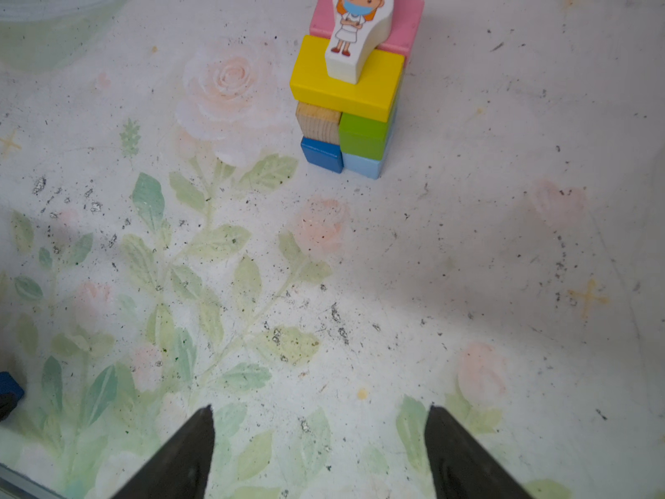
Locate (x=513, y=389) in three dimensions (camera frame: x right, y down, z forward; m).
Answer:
(0.130, 0.095, 0.202)

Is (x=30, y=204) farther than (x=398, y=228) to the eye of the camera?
Yes

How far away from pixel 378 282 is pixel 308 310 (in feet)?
0.20

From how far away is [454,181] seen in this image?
0.735 feet

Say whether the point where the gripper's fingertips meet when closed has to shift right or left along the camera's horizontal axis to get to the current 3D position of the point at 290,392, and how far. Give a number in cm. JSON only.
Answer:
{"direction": "left", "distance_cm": 2.9}

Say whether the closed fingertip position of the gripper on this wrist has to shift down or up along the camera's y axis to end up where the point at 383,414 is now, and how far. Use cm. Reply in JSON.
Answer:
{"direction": "down", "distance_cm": 6.3}

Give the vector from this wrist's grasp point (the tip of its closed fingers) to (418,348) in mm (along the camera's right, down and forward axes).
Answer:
(70, 16, 121)

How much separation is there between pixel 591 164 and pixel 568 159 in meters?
0.01

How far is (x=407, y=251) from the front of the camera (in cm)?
22.1

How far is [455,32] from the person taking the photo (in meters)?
0.24

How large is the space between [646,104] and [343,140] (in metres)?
0.22

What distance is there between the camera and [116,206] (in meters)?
0.25

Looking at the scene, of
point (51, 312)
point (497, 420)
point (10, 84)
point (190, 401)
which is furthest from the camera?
point (10, 84)

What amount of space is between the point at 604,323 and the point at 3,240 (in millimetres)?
525

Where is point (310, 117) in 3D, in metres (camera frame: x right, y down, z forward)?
(-0.015, -0.077, 0.179)

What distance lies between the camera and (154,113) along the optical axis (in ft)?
0.85

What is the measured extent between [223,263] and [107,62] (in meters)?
0.23

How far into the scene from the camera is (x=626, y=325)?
200 millimetres

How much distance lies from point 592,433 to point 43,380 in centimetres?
45.1

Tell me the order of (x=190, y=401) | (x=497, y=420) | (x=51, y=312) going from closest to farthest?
(x=497, y=420)
(x=190, y=401)
(x=51, y=312)

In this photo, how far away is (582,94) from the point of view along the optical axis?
0.727 feet

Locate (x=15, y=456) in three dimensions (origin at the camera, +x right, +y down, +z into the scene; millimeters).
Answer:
(-297, 180, 237)

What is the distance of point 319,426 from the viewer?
0.698ft

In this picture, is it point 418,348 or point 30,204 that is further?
point 30,204

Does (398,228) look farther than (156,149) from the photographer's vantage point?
No

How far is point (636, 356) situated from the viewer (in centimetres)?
19.7

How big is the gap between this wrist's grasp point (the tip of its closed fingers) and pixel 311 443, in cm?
14.9
